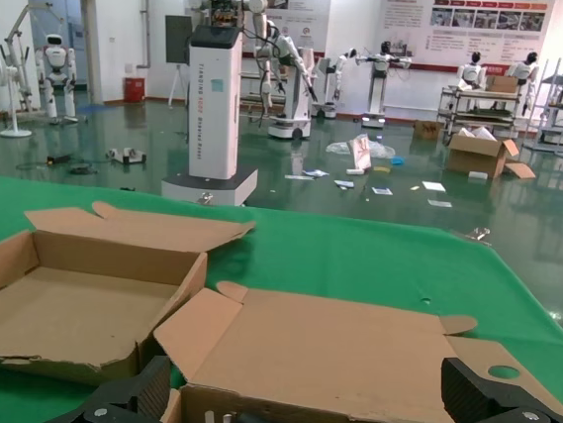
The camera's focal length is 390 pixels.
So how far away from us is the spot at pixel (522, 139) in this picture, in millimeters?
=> 6139 mm
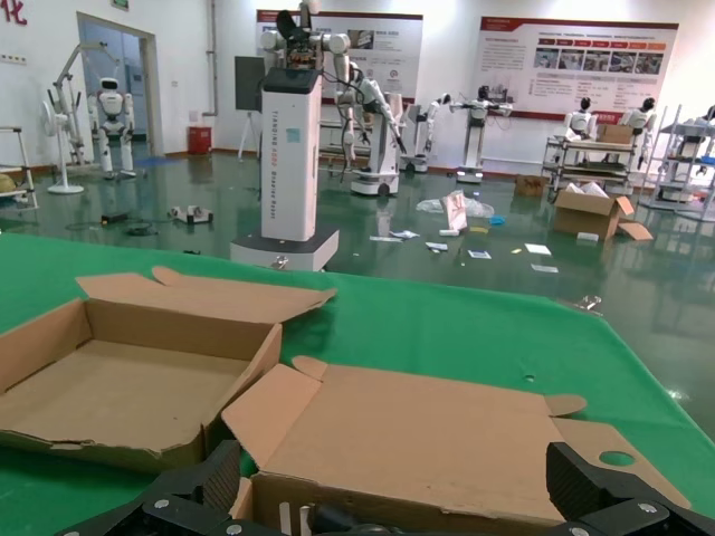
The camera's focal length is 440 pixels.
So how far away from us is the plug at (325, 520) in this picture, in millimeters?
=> 256 mm
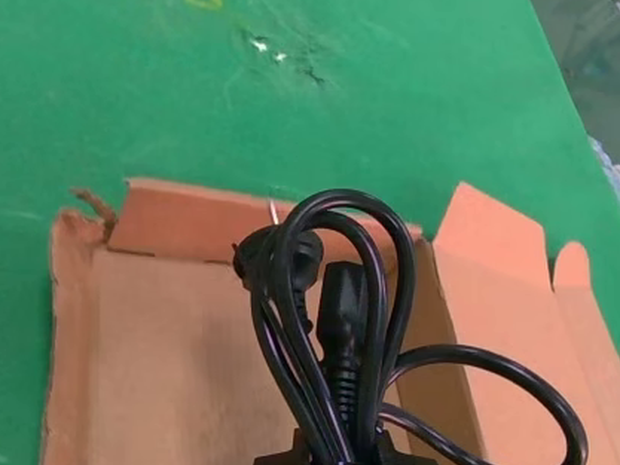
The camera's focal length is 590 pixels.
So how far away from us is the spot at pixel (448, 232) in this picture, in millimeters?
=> 361 mm
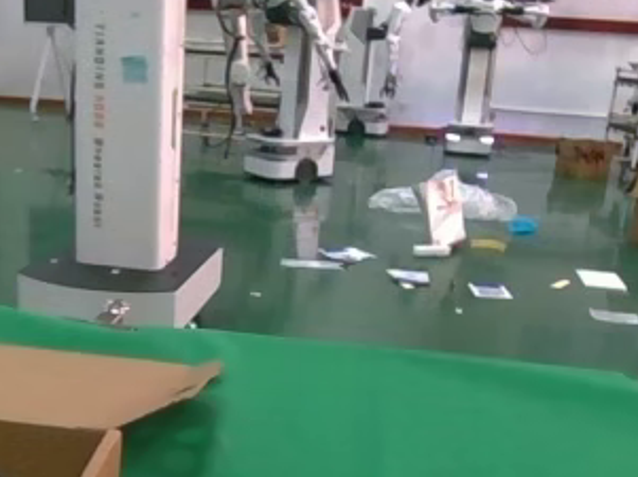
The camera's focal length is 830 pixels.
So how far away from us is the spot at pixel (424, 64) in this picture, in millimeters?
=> 7046 mm
